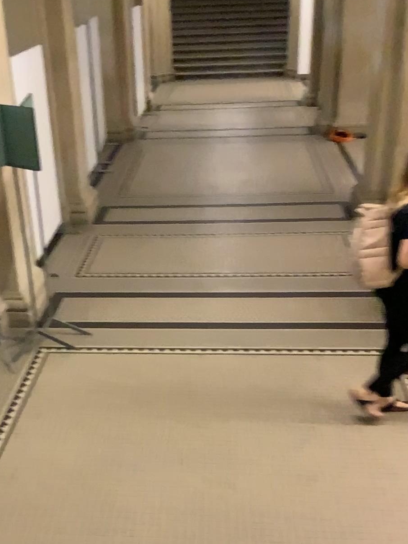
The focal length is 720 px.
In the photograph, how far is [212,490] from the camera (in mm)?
3888

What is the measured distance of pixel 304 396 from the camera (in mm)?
4760

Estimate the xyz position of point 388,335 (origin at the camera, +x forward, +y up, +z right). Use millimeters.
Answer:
(4367, -384, 1104)

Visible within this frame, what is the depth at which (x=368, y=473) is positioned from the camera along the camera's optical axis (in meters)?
4.01

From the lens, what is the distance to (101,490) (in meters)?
3.90

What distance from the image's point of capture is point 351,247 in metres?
4.20

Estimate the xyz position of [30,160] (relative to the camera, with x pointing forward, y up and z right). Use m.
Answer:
(4.88, 0.76, -1.18)

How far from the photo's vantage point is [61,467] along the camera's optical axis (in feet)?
13.4

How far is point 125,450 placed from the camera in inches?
167

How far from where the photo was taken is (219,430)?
4.43 metres

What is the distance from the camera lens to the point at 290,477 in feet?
13.1
